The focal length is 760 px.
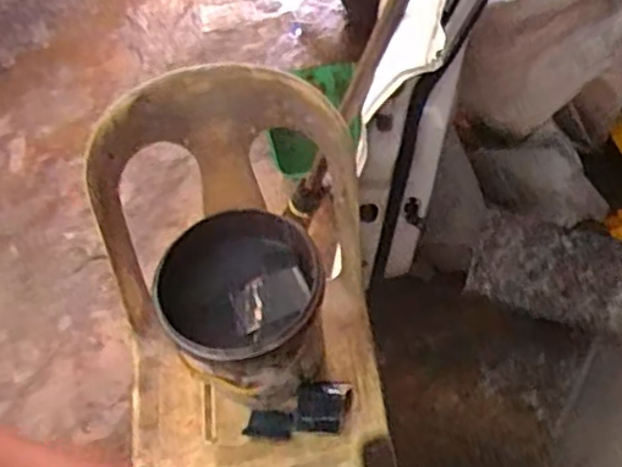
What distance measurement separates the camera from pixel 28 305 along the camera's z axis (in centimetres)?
177.1

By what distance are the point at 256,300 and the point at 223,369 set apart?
111 millimetres

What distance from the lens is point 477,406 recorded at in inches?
61.90

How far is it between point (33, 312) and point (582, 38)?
4.437 ft

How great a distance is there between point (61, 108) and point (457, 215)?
47.43 inches

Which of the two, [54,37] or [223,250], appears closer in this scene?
[223,250]

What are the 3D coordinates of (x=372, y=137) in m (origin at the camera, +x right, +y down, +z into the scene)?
(0.097, -0.150, 1.190)

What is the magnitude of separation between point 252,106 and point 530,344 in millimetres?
851

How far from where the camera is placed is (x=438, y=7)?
1.082 metres

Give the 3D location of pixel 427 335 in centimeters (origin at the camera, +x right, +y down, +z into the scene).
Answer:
(25.5, 22.3, 164.9)

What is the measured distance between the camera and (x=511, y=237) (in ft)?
4.230

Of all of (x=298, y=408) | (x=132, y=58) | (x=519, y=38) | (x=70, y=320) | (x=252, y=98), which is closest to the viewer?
(x=252, y=98)

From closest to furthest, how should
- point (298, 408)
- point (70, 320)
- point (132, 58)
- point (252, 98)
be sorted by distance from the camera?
point (252, 98) < point (298, 408) < point (70, 320) < point (132, 58)

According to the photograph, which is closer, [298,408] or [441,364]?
[298,408]

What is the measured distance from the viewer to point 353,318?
4.107 ft

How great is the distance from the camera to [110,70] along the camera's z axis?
2398mm

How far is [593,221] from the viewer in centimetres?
149.4

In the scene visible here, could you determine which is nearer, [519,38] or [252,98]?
[252,98]

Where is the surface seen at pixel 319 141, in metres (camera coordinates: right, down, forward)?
(0.014, -0.135, 1.117)

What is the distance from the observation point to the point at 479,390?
1580mm

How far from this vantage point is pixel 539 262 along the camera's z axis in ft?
4.129

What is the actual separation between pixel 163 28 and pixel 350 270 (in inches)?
55.74

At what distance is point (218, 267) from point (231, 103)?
0.776ft
